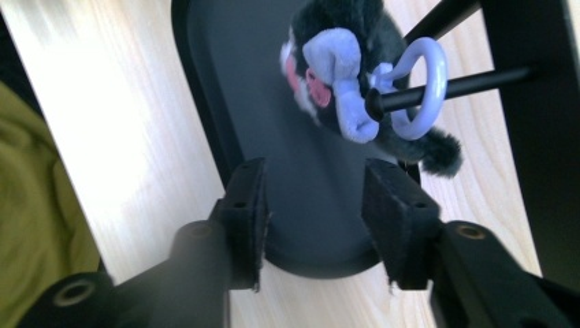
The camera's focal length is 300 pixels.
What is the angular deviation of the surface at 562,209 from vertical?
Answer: 1°
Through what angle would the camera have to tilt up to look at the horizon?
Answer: 84°
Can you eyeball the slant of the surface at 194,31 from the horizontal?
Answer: 4°
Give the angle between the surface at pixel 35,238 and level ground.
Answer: 10°
